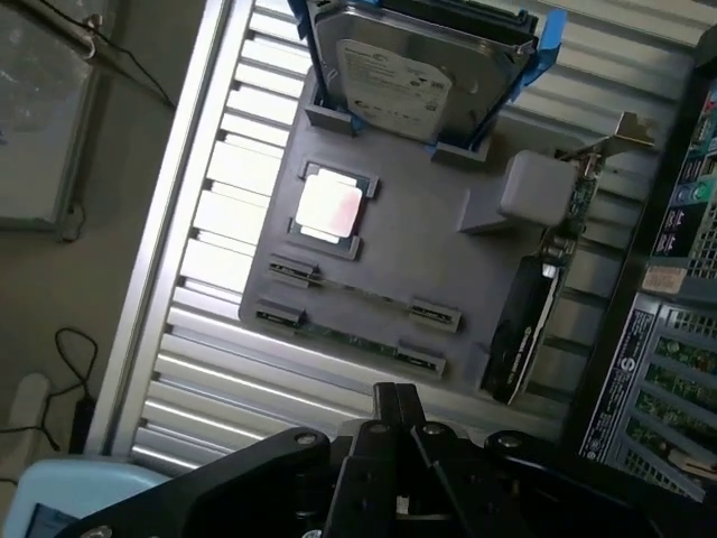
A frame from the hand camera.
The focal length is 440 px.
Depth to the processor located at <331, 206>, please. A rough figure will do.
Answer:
32 cm
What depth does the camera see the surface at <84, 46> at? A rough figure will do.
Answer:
51 cm
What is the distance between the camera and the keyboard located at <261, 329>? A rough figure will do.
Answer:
The camera can't see the keyboard from here.
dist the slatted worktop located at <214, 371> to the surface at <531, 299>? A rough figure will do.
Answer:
25 cm
